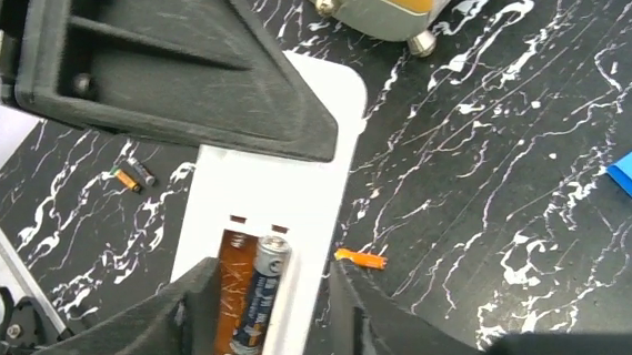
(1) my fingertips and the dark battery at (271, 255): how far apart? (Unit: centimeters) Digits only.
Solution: 0.5
